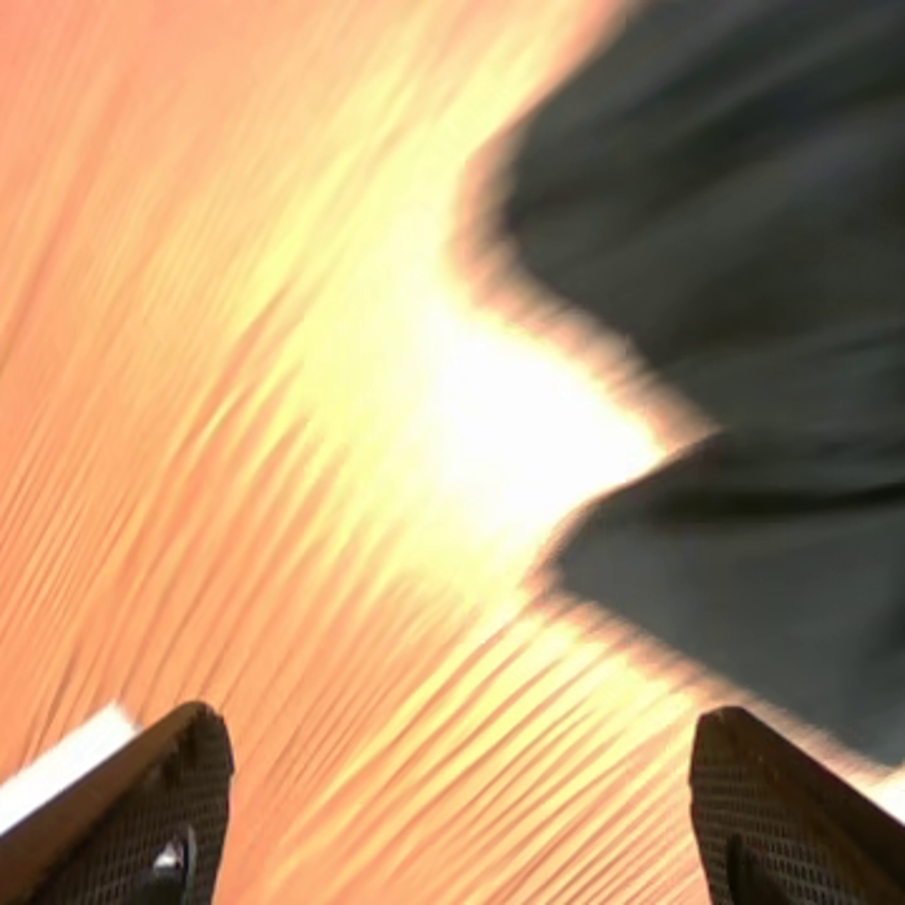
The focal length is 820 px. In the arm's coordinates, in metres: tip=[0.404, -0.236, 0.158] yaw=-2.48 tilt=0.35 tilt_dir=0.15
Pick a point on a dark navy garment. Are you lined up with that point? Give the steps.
Dark navy garment: pixel (898, 204)
Where the gripper would land: (628, 432)
Gap right in the picture ≈ 0.066 m
Gap up in the picture ≈ 0.065 m
Picture right, in the arm's axes = (cos(yaw), sin(yaw)) = (cos(-2.48), sin(-2.48)) = (-0.789, -0.614)
Picture up, in the arm's axes = (-sin(yaw), cos(yaw)) = (0.614, -0.789)
Move = gap right × picture right + gap up × picture up = 0.066 × (-0.789, -0.614) + 0.065 × (0.614, -0.789) = (-0.012, -0.092) m
Goal = tip + move = (0.404, -0.236) + (-0.012, -0.092) = (0.392, -0.328) m
Length of the move = √((-0.012)² + (-0.092)²) = 0.093 m
Lined up (within 0.02 m)? 0.093 ≥ 0.02, so no
